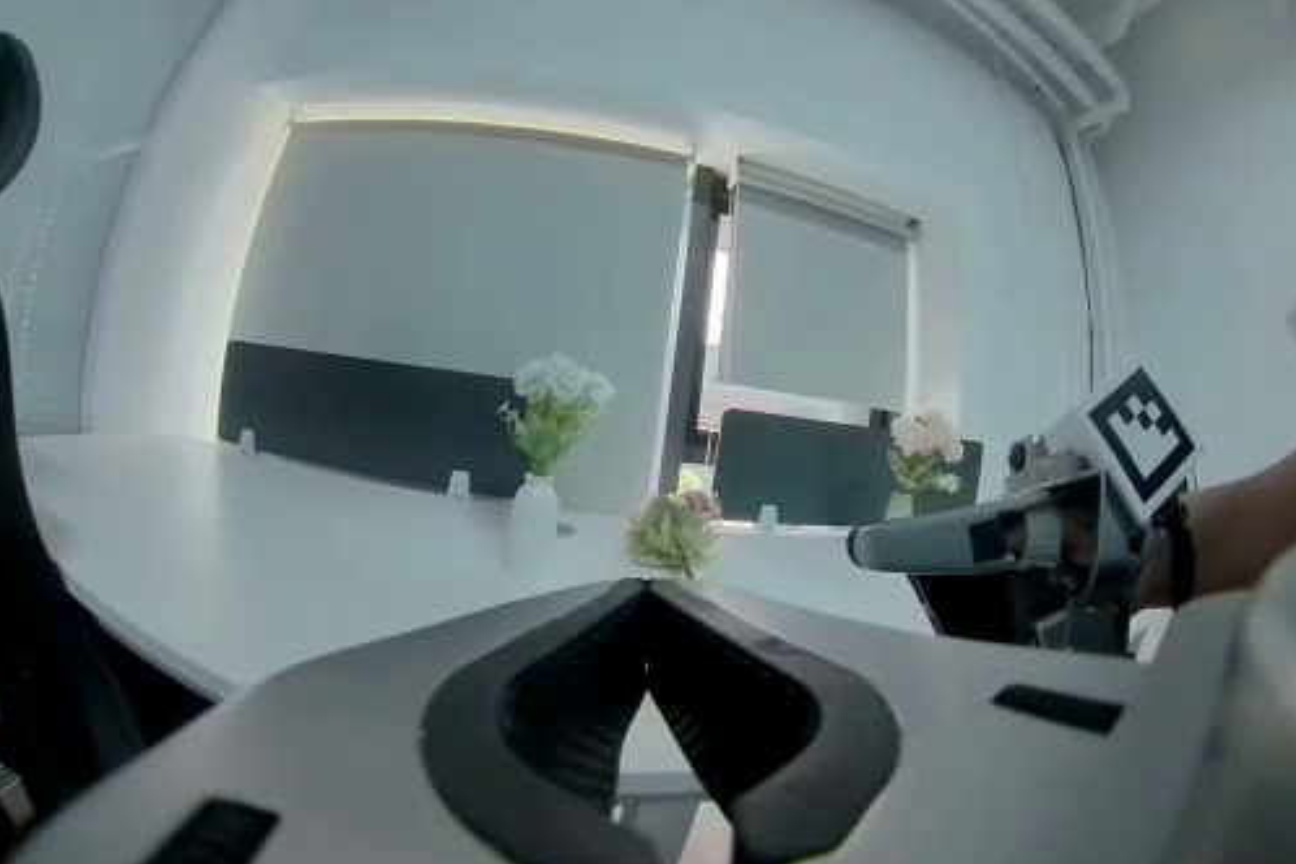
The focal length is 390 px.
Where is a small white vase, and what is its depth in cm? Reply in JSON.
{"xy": [532, 519], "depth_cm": 46.7}
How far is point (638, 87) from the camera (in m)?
0.86
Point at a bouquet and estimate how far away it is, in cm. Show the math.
Position in the image: (563, 394)
Edge pixels: (519, 446), (578, 367)
Size in pixels = √((578 − 519)² + (446 − 367)²) = 99 px
True size ≈ 12.8 cm
Depth = focal length × true size / size in pixels = 390 × 12.8 / 99 = 50.4 cm
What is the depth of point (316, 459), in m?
0.69
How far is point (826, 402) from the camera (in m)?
1.12
